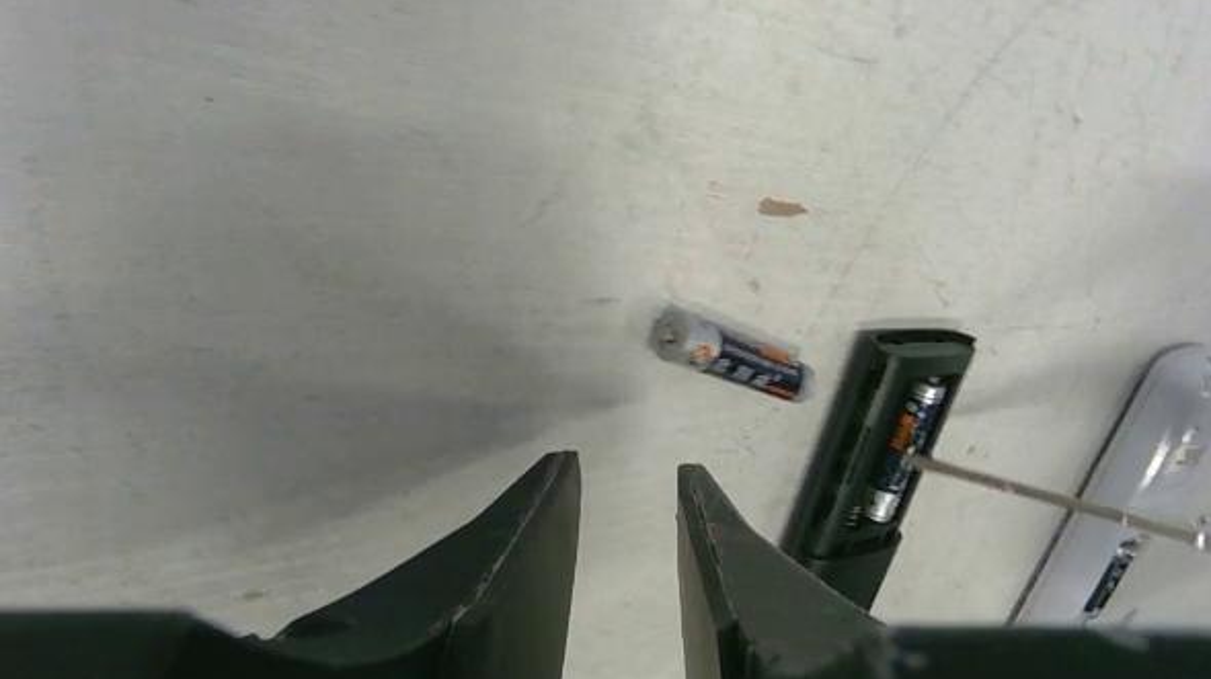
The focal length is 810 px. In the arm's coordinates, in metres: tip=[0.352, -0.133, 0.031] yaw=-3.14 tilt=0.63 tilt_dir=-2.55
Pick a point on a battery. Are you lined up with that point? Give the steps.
Battery: pixel (686, 339)
Spot straight below the gripper: (579, 426)
Gap right in the image: about 0.023 m
Gap up in the image: about 0.015 m
Image right, in the arm's axes = (cos(yaw), sin(yaw)) = (cos(-3.14), sin(-3.14)) = (-1.000, -0.002)
Image up, in the arm's axes = (-sin(yaw), cos(yaw)) = (0.002, -1.000)
Move = gap right * image right + gap up * image up = 0.023 * (-1.000, -0.002) + 0.015 * (0.002, -1.000) = (-0.023, -0.015) m
Goal = tip + move = (0.352, -0.133) + (-0.023, -0.015) = (0.329, -0.148) m
Distance to move = sqrt((-0.023)^2 + (-0.015)^2) = 0.027 m
Lined up (within 0.02 m)? 0.027 >= 0.02, so no
